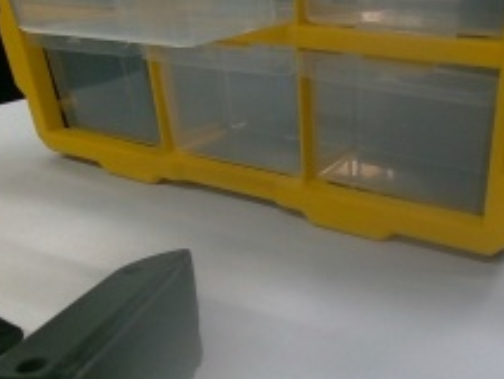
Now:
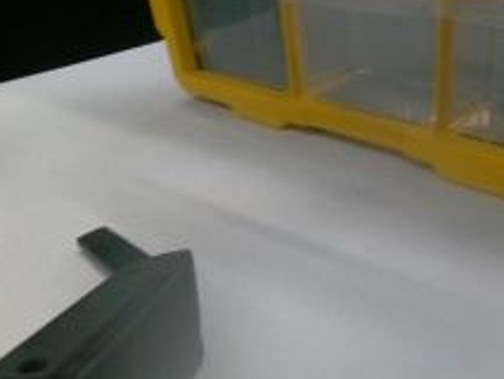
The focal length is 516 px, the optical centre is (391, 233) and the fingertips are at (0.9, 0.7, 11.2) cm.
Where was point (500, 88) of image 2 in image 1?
[366, 140]
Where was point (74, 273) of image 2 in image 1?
out of view
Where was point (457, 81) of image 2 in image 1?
[322, 134]
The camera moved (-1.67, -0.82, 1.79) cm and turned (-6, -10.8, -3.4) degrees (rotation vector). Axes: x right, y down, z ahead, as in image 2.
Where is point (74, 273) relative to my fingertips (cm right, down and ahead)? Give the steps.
In image 1: out of view, so can't triangulate
Depth by eye ≈ 24.5 cm
Right of the camera = (x − centre x) × depth ÷ focal length = (74 − 391) × 24.5 ÷ 516 = -15.1 cm
Down from the camera = (y − centre y) × depth ÷ focal length = (273 − 233) × 24.5 ÷ 516 = 1.9 cm
Offset = (right, down, depth) − fingertips = (-15.1, 1.9, 24.5) − (0.9, 0.7, 11.2) = (-16.0, 1.2, 13.3) cm
Between the fingers? no
